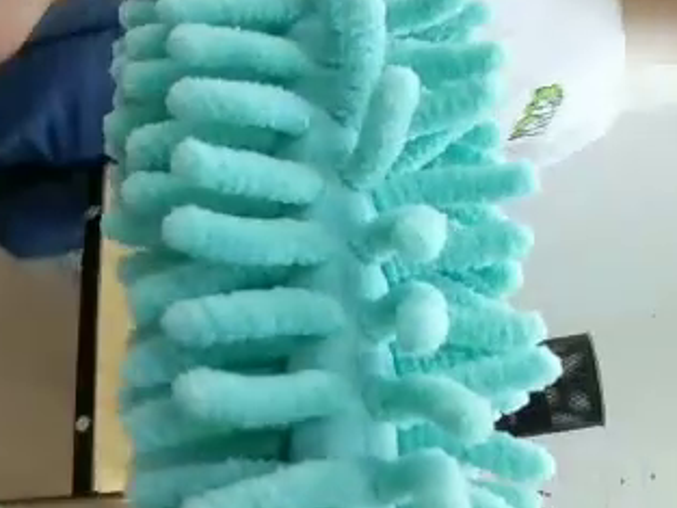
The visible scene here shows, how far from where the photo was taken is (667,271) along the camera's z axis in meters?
2.997

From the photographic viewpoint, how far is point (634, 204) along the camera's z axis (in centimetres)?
268.8

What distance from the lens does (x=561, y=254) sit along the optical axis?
2.914m

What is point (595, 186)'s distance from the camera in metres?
2.625

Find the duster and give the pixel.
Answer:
(319, 197)

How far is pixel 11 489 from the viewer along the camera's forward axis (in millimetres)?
533

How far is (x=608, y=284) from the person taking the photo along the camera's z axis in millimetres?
3103

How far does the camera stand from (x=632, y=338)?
326.0 cm

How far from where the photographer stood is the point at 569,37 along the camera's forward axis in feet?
2.523

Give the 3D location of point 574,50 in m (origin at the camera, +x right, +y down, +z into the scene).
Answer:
(0.246, -0.211, 0.774)
